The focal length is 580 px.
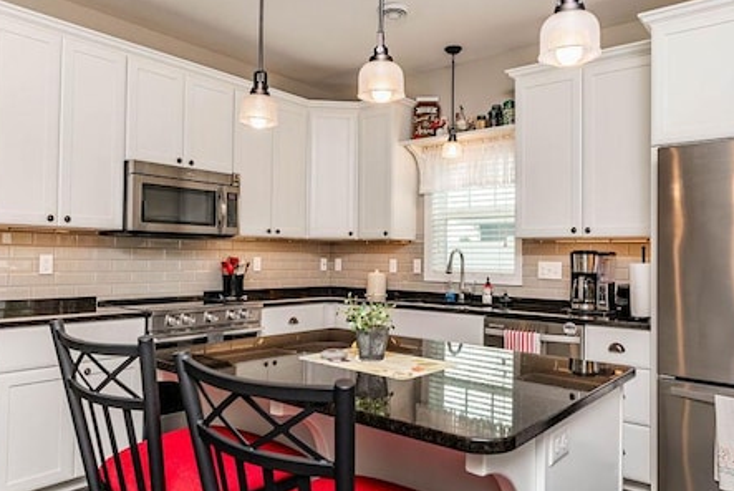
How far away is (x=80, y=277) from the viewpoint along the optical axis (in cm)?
349

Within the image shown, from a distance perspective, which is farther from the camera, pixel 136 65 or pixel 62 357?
pixel 136 65

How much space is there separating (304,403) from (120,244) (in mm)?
3115

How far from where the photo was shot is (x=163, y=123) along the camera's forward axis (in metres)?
3.62

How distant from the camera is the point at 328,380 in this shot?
1613mm

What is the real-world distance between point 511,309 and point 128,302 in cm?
250

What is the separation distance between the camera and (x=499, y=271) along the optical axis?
4.43 metres

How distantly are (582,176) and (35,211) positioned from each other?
317 centimetres

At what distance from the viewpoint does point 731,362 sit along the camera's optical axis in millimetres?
2811

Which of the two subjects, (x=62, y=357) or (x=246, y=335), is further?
(x=246, y=335)

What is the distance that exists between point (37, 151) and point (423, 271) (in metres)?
2.96

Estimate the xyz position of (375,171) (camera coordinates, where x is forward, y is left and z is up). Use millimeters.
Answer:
(4710, -57, 587)

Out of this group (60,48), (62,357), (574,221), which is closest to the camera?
(62,357)

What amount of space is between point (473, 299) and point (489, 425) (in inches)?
127

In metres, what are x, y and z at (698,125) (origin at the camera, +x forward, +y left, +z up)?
(3.06, -1.64, 0.59)

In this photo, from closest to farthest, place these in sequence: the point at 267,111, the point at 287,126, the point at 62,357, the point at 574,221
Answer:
1. the point at 62,357
2. the point at 267,111
3. the point at 574,221
4. the point at 287,126

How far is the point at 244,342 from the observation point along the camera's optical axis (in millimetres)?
2181

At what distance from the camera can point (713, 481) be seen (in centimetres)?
281

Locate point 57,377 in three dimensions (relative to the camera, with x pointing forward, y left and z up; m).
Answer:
(2.80, 1.56, -0.66)

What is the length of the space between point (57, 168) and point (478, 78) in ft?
10.1

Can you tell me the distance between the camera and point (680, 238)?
117 inches

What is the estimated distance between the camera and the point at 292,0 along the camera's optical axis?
3.58 meters

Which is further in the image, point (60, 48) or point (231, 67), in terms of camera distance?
point (231, 67)
